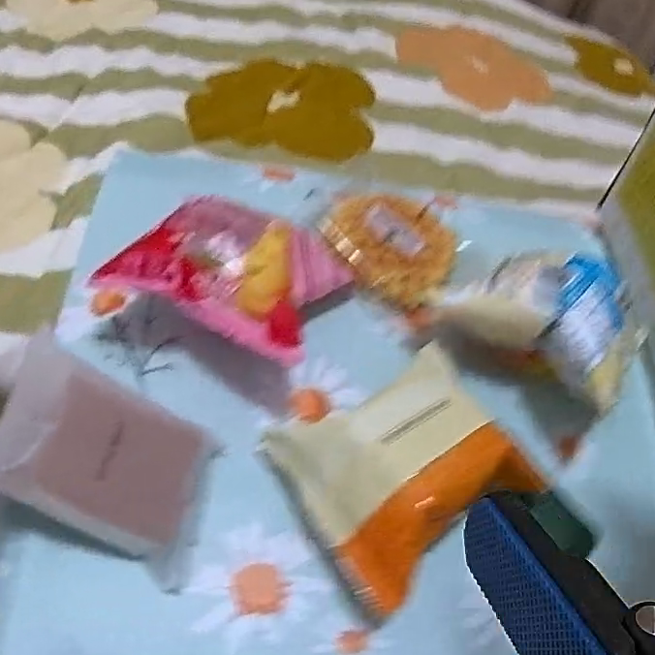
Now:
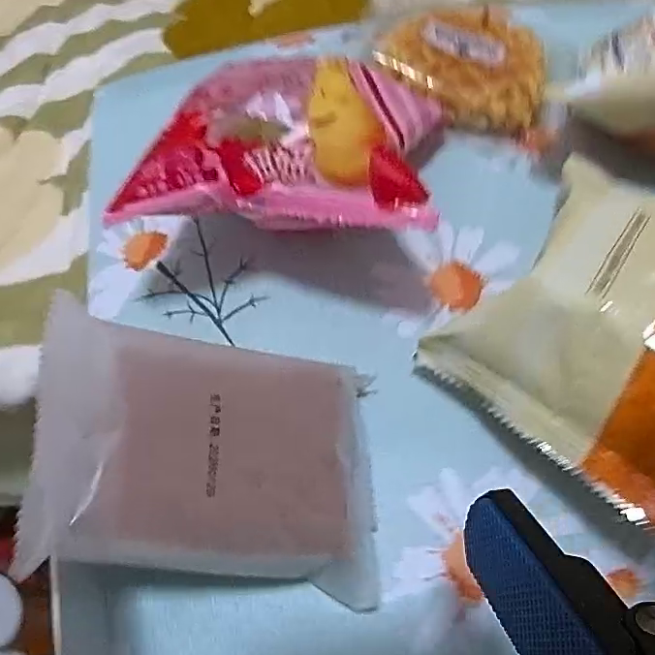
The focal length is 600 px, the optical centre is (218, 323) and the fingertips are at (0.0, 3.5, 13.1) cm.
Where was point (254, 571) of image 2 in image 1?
[112, 540]
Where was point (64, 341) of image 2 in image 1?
[37, 358]
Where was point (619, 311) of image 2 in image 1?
[394, 458]
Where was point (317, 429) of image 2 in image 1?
[177, 468]
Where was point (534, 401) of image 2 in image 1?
[323, 497]
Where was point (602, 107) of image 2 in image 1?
[463, 316]
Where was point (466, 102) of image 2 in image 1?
[375, 276]
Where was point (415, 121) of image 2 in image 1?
[325, 282]
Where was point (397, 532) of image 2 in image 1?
[208, 551]
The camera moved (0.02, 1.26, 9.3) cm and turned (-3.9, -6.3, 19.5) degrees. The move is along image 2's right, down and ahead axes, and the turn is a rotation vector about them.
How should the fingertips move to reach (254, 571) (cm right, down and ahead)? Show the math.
Same point in image 1: (112, 540)
Lens distortion: too large to triangulate
Depth by eye ~ 15.7 cm
Right of the camera ~ 1.0 cm
Down from the camera ~ 6.9 cm
From the fingertips = (right, down, depth) - fingertips = (1.0, 6.9, 15.7) - (0.0, 3.5, 13.1) = (1.0, 3.4, 2.6) cm
Would the fingertips close on that exact spot? no
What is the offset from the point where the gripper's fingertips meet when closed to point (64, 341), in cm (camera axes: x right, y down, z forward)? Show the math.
Same point in image 1: (37, 358)
Lens distortion: small
Corrected for the turn = (37, 358) rotated by (3.9, 6.3, -19.5) degrees = (121, 363)
Shift in x = 121 - 64 = 57 px
Pixels from centre = 121 - 218 = -97 px
Depth = (focal length * move right - pixels from centre * move ahead) / shift = (600 * 0.02 - (-97) * 9.3) / 57 = (12 - (-902.1)) / 57 = 914.1 / 57 = 16.0 cm
Right of the camera = (x - centre x) * depth / focal length = (64 - 218) * 16.0 / 600 = -4.1 cm
Down from the camera = (y - centre y) * depth / focal length = (341 - 323) * 16.0 / 600 = 0.5 cm
From the fingertips = (right, down, depth) - fingertips = (-4.1, 0.5, 16.0) - (0.0, 3.5, 13.1) = (-4.1, -3.0, 2.9) cm
Would the fingertips close on that exact spot? no
